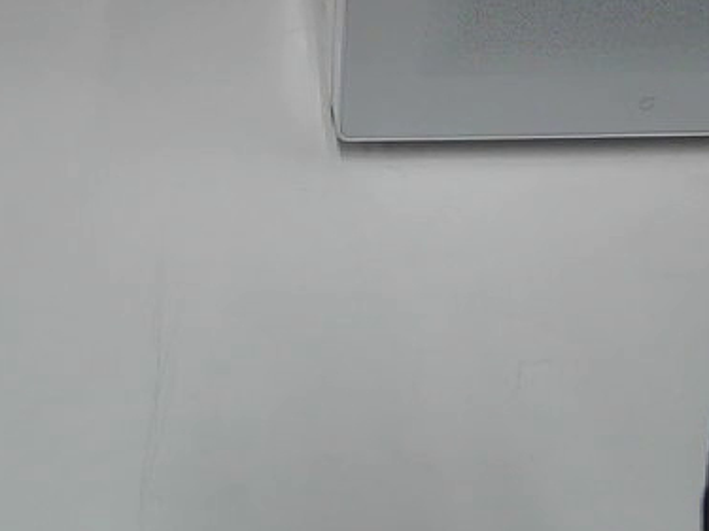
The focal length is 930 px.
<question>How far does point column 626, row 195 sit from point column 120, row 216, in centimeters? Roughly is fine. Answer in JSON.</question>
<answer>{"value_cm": 28}</answer>
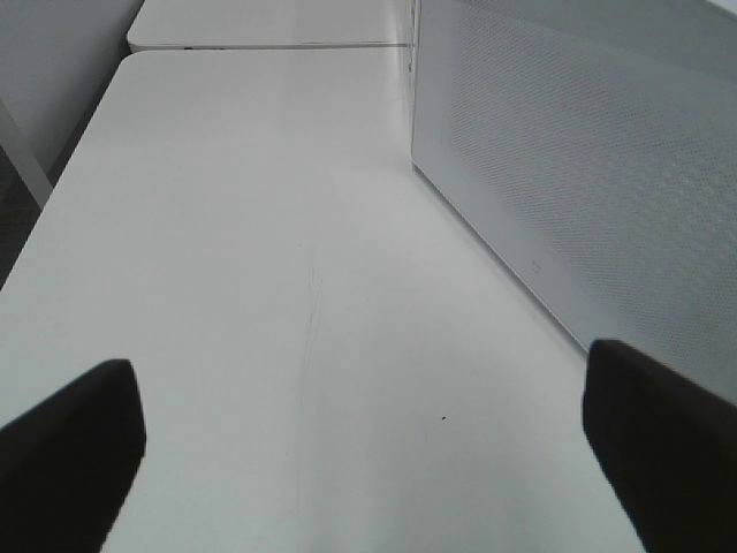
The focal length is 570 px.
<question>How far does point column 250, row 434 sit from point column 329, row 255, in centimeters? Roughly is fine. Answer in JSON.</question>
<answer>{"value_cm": 16}</answer>
